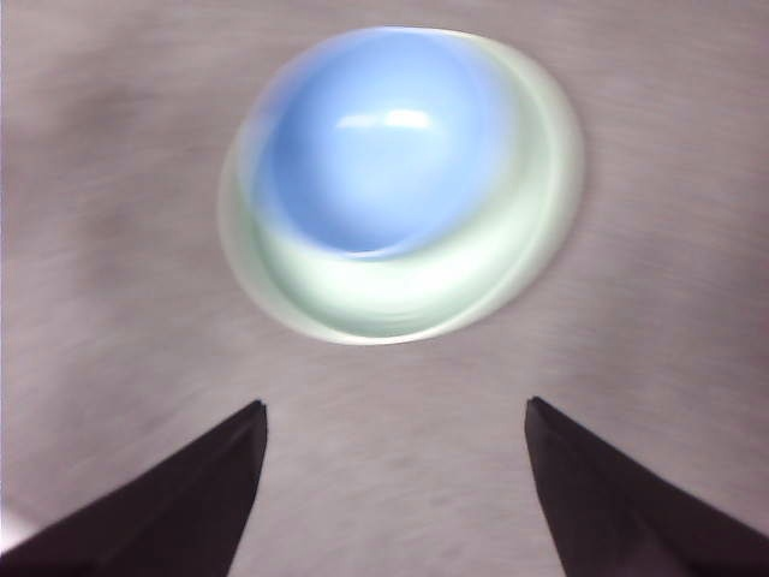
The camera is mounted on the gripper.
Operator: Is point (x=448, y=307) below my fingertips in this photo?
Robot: No
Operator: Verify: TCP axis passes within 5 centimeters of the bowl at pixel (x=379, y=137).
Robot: Yes
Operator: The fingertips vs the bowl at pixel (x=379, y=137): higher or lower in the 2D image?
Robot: Lower
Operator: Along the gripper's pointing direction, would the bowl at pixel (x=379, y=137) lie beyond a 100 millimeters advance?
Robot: Yes
